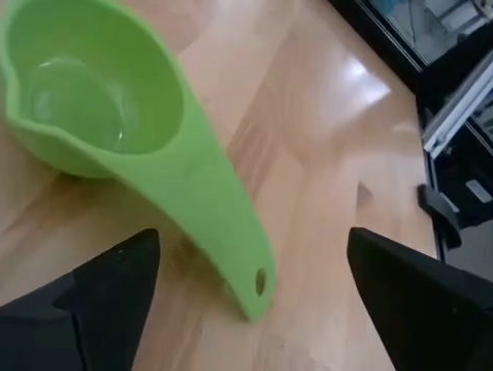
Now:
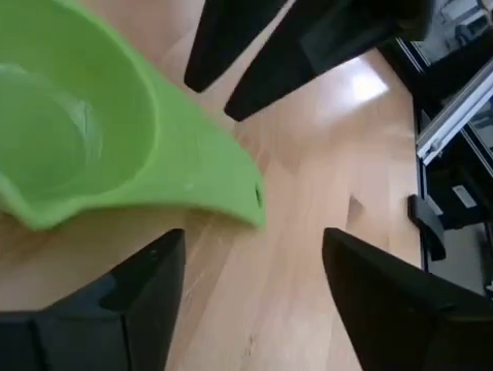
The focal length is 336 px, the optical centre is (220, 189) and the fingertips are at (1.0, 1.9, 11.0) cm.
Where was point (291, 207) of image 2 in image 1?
[301, 191]
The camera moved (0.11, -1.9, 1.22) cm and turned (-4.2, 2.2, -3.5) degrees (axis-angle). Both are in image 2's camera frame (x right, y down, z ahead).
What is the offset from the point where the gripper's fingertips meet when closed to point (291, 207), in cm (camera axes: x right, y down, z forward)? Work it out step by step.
Match in image 1: (301, 191)
Lens distortion: small
Corrected for the turn = (301, 191) rotated by (4.2, -2.2, 3.5) degrees = (288, 171)
Parallax in y = 171 - 207 = -36 px
Pixels from centre = 171 - 189 = -18 px
Depth = (focal length × move down - pixels from centre × move ahead) / parallax = (336 × (-1.9) - (-18) × 1.22) / (-36) = (-638.4 - (-21.96)) / (-36) = -616.44 / (-36) = 17.1 cm
Right of the camera = (x - centre x) × depth / focal length = (291 - 220) × 17.1 / 336 = 3.6 cm
Down from the camera = (y - centre y) × depth / focal length = (207 - 189) × 17.1 / 336 = 0.9 cm
Offset = (right, down, depth) - fingertips = (3.6, 0.9, 17.1) - (1.0, 1.9, 11.0) = (2.6, -1.0, 6.1) cm
Between the fingers? no
